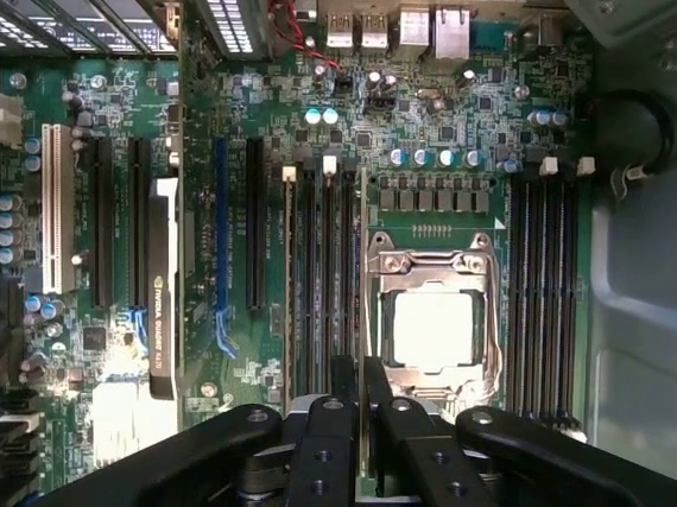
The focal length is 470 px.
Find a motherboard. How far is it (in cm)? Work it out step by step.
Location: (220, 230)
Endpoints: (16, 278), (588, 228)
Apparent size = sqrt((588 - 16)^2 + (278 - 228)^2) = 574 px
Actual size: about 31.3 cm
Depth = focal length * actual size / apparent size = 470 * 31.3 / 574 = 25.6 cm
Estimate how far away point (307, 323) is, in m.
0.253
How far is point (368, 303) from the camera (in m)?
0.253
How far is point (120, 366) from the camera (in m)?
0.253
